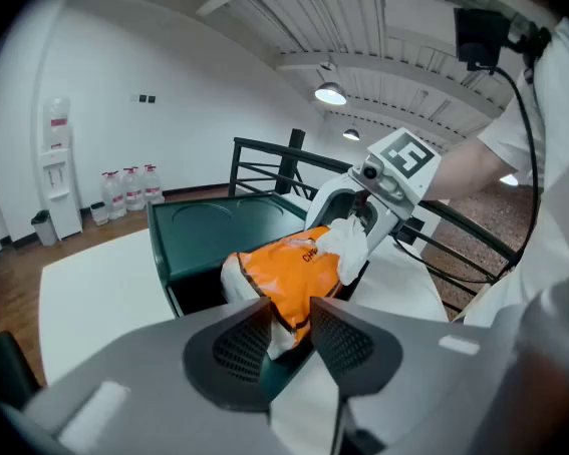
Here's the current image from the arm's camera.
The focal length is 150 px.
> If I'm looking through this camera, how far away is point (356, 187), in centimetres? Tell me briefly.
Along the camera's viewing axis, point (356, 187) is 18.7 centimetres out.
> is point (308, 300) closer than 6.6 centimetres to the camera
No.
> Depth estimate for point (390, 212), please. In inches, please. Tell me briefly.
From the viewpoint of this photo, point (390, 212) is 6.5 inches away.
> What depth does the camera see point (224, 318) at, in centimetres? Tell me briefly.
The estimated depth of point (224, 318) from the camera is 7.5 centimetres.
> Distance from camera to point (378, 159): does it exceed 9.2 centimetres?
Yes.
